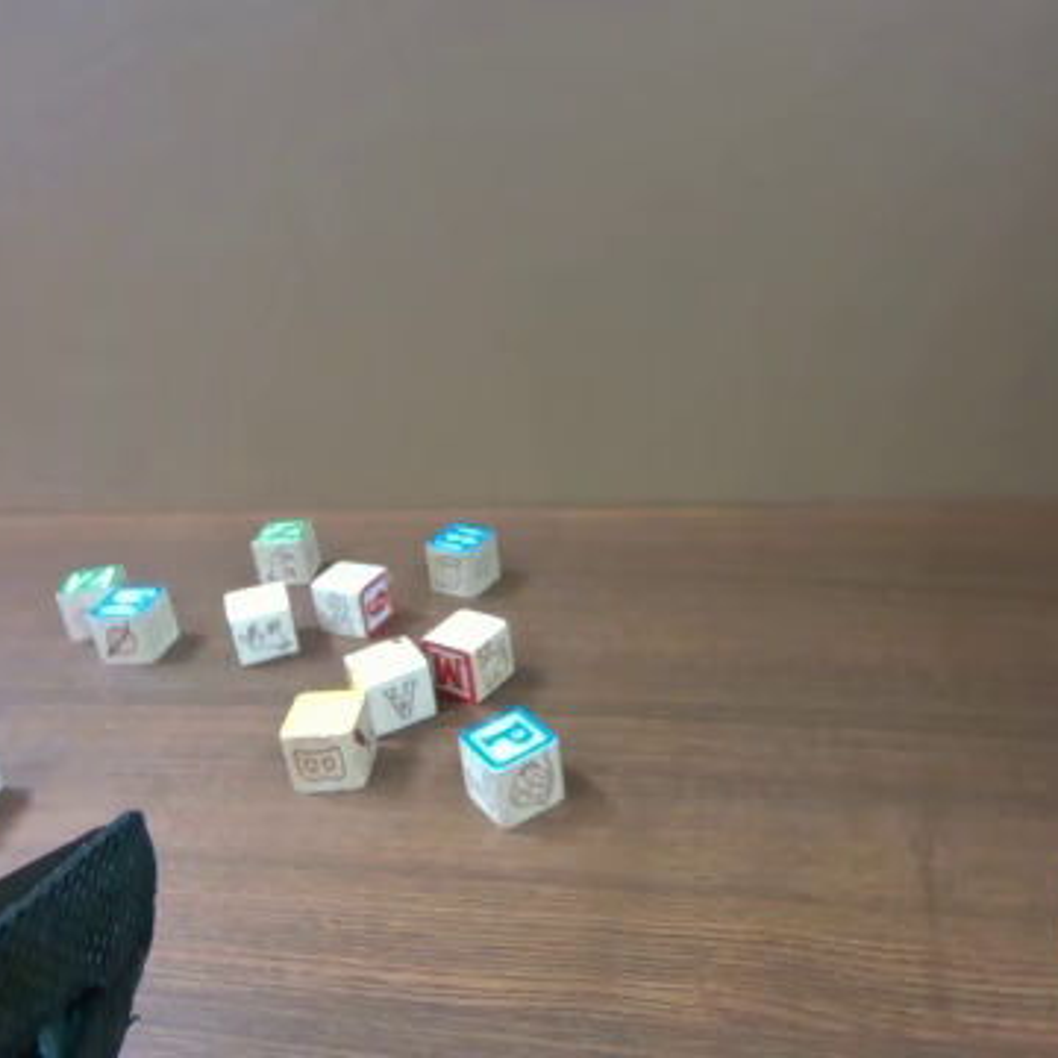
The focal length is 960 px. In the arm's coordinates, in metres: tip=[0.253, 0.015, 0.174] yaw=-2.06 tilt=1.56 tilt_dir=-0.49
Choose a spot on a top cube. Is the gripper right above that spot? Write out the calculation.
Top cube: pixel (462, 548)
Spot straight below the gripper: below the picture
Error right in the picture ≈ -0.095 m
Error up in the picture ≈ 0.406 m
Picture right, in the arm's axes = (cos(yaw), sin(yaw)) = (cos(-2.06), sin(-2.06)) = (-0.470, -0.883)
Picture up, in the arm's axes = (-sin(yaw), cos(yaw)) = (0.883, -0.470)
Move = error right × picture right + error up × picture up = -0.095 × (-0.470, -0.883) + 0.406 × (0.883, -0.470) = (0.403, -0.107) m
Target = tip + move = (0.253, 0.015) + (0.403, -0.107) = (0.656, -0.092) m
Distance to move = √(0.403² + (-0.107)²) = 0.417 m
Lined up (within 0.02 m)? 0.417 ≥ 0.02, so no
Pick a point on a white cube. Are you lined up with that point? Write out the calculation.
White cube: pixel (392, 677)
Spot straight below the gripper: below the picture
Error right in the picture ≈ -0.109 m
Error up in the picture ≈ 0.283 m
Picture right, in the arm's axes = (cos(yaw), sin(yaw)) = (cos(-2.06), sin(-2.06)) = (-0.470, -0.883)
Picture up, in the arm's axes = (-sin(yaw), cos(yaw)) = (0.883, -0.470)
Move = error right × picture right + error up × picture up = -0.109 × (-0.470, -0.883) + 0.283 × (0.883, -0.470) = (0.301, -0.037) m
Target = tip + move = (0.253, 0.015) + (0.301, -0.037) = (0.554, -0.022) m
Distance to move = √(0.301² + (-0.037)²) = 0.303 m
Lined up (within 0.02 m)? 0.303 ≥ 0.02, so no
